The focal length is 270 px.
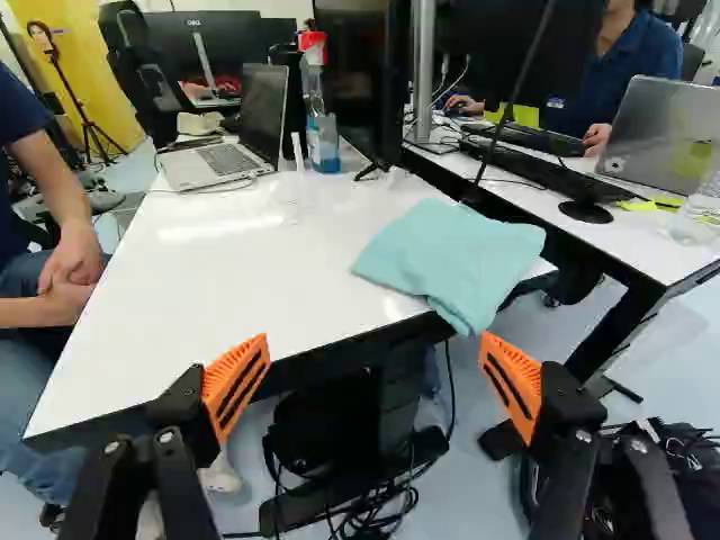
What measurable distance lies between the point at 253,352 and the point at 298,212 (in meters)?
0.40

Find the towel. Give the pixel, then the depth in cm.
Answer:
[450, 259], 38.3 cm

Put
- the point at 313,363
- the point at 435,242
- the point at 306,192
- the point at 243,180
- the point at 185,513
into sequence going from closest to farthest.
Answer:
the point at 185,513
the point at 313,363
the point at 435,242
the point at 306,192
the point at 243,180

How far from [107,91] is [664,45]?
5043 millimetres

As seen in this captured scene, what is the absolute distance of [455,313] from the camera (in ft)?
1.06

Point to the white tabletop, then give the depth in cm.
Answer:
(225, 280), 36.0 cm

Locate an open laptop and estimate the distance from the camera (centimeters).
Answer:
[232, 156], 73.0 centimeters

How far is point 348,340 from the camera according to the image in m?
0.30

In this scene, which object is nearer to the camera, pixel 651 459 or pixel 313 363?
pixel 651 459

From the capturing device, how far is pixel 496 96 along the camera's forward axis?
2.180 feet

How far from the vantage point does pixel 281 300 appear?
33.5 cm

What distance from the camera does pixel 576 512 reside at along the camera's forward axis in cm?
7.8

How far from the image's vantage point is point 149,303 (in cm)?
32.5

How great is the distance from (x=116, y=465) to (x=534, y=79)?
2.680 feet

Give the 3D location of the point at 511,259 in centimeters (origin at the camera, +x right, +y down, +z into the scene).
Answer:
(20.4, -3.1, 38.9)

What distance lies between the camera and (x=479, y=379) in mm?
1079

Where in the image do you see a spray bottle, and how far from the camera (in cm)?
(324, 141), 63.1 cm

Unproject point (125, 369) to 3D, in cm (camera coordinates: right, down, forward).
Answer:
(-23.6, 8.6, 25.5)

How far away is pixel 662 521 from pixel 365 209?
50.5cm

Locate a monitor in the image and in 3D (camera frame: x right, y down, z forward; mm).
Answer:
[360, 79], at (-21, -428, 569)

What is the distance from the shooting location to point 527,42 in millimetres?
558

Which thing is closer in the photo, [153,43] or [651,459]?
[651,459]
